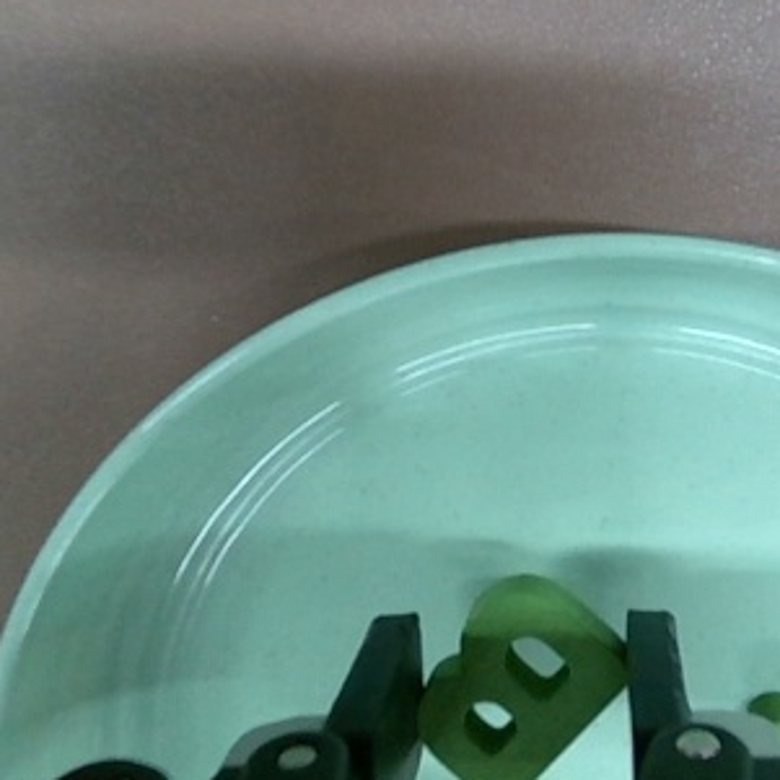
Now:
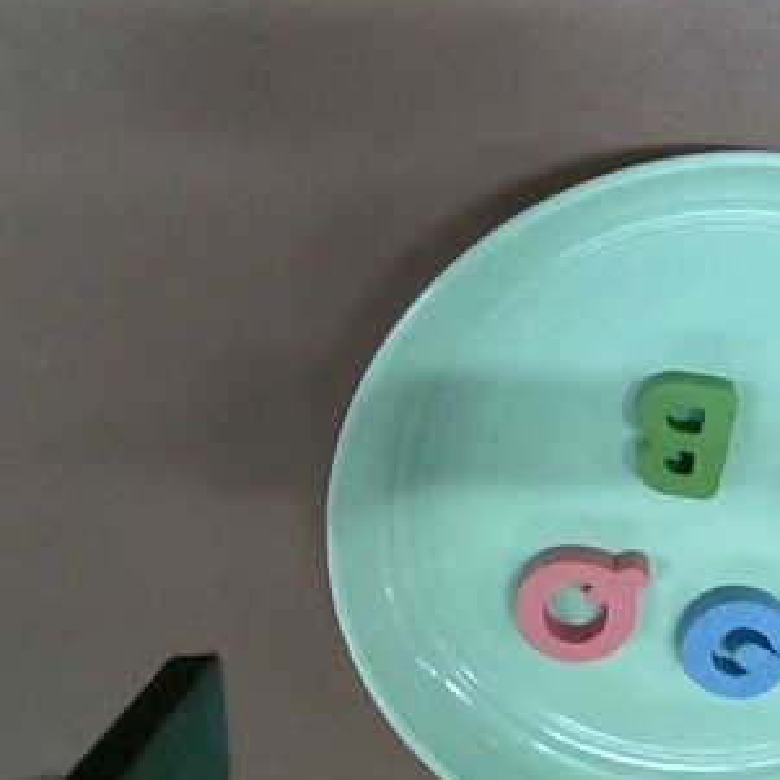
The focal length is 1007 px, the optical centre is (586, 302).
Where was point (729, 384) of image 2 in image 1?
[620, 580]
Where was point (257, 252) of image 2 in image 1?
out of view
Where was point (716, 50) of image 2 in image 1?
[600, 84]
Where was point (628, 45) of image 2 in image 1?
[469, 73]
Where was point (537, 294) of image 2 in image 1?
[329, 441]
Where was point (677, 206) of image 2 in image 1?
[538, 313]
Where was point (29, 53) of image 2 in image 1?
out of view
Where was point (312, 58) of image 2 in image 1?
out of view
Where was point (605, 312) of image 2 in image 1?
[433, 469]
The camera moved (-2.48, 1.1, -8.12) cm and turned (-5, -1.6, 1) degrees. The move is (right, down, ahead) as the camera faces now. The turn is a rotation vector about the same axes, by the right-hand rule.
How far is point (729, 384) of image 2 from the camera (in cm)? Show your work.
In image 1: (620, 580)
Lens distortion: small
Corrected for the turn = (620, 580) rotated by (5, 1.6, -1) degrees = (651, 487)
Shift in y = 487 - 384 = 103 px
Pixels from centre = 487 - 302 = 185 px
Depth = (focal length * move down - pixels from centre * move ahead) / shift = (1007 * 1.1 - 185 * (-8.12)) / 103 = (1107.7 - (-1502.2)) / 103 = 2609.9 / 103 = 25.3 cm
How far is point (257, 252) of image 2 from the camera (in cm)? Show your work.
In image 1: out of view, so can't triangulate
Estimated depth: about 25.2 cm
